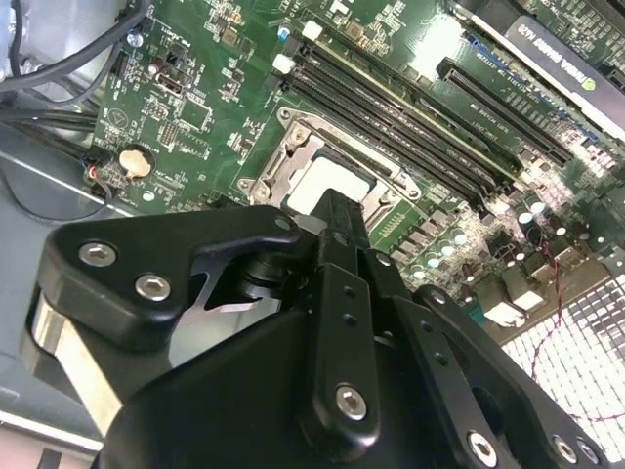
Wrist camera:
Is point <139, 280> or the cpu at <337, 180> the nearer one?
point <139, 280>
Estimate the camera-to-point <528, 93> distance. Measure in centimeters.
approx. 20.6 centimetres
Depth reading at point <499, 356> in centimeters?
approx. 10.0 centimetres
